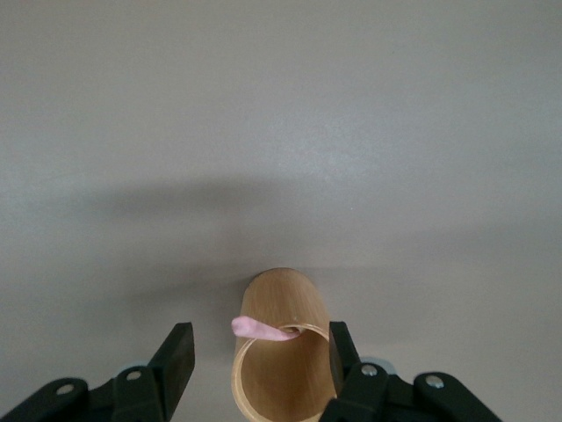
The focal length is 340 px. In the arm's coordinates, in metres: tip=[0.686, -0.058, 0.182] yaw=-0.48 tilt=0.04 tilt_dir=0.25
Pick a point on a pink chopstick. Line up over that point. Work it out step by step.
Pink chopstick: at (255, 329)
Going straight down, the gripper lands at: (265, 254)
Error right in the picture ≈ -0.005 m
Error up in the picture ≈ -0.027 m
Picture right, in the arm's axes = (cos(yaw), sin(yaw)) = (cos(-0.48), sin(-0.48)) = (0.887, -0.462)
Picture up, in the arm's axes = (-sin(yaw), cos(yaw)) = (0.462, 0.887)
Move = error right × picture right + error up × picture up = -0.005 × (0.887, -0.462) + (-0.027) × (0.462, 0.887) = (-0.017, -0.022) m
Target = tip + move = (0.686, -0.058) + (-0.017, -0.022) = (0.669, -0.080) m
Distance to move = √((-0.017)² + (-0.022)²) = 0.028 m
Lined up to begin with (within 0.02 m)? 0.028 ≥ 0.02, so no
